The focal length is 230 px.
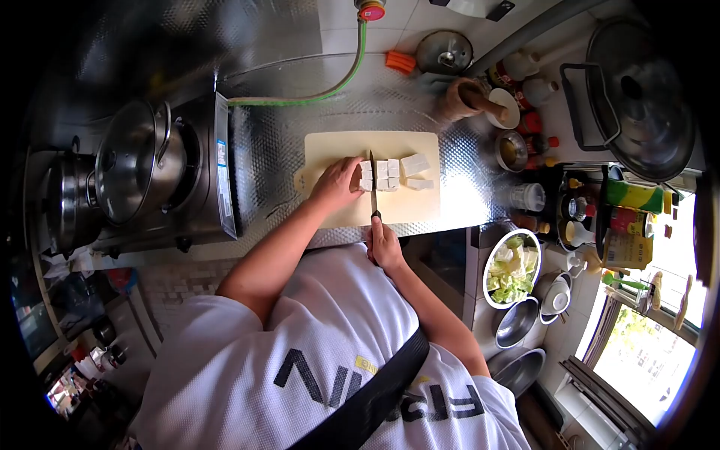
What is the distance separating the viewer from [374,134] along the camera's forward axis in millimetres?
554

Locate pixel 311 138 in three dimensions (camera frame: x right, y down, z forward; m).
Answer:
(-0.120, -0.226, 0.533)

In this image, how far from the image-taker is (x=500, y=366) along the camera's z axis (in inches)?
26.13

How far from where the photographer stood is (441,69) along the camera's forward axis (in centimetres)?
47.7

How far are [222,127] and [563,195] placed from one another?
3.238 feet

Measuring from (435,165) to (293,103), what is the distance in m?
0.402

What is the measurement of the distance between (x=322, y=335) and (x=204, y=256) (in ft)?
4.441

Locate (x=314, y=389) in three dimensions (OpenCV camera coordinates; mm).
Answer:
(-39, 134, 156)

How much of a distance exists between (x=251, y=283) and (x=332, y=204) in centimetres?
22.7

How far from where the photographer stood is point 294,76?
49.5 centimetres

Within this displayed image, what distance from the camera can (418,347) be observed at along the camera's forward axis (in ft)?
0.914

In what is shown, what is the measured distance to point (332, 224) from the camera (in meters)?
0.555

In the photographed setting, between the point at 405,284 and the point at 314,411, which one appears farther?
the point at 405,284

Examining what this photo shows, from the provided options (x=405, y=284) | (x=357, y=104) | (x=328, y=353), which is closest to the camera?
(x=328, y=353)

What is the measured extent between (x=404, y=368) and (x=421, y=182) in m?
0.438

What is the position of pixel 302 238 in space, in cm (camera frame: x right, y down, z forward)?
(-10.5, 1.6, 40.8)

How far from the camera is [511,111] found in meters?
0.523

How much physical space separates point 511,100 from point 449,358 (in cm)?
70.2

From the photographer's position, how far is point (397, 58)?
0.488 m

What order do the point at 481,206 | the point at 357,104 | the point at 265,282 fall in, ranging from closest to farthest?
the point at 265,282
the point at 481,206
the point at 357,104

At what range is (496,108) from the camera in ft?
1.280

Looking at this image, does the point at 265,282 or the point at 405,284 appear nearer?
the point at 265,282

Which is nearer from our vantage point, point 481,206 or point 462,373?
point 462,373
